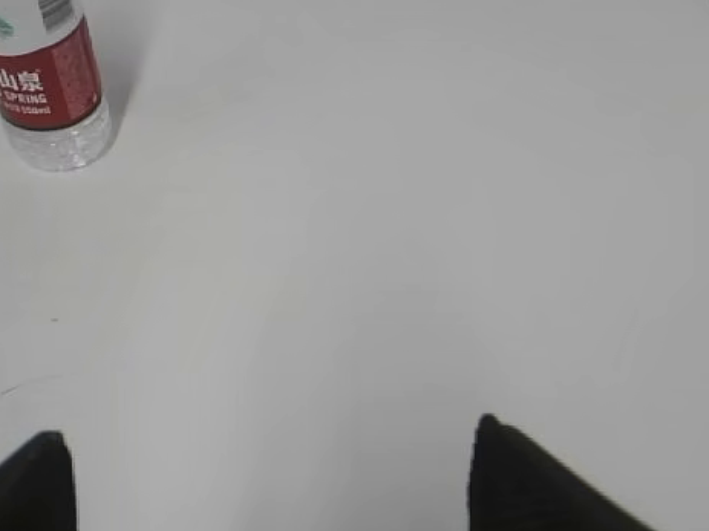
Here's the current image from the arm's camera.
Should someone push the barcode leftward, as the camera sees it, to bring it within the gripper's reach? no
From the camera's view, to which side is the bottle seen at (28,26) displaced from the gripper, left or right? left
With 12 o'clock as straight ahead, which is closer to the direction of the bottle seen at (28,26) for a viewer in front of the camera looking back at it: 9 o'clock or 3 o'clock? 3 o'clock
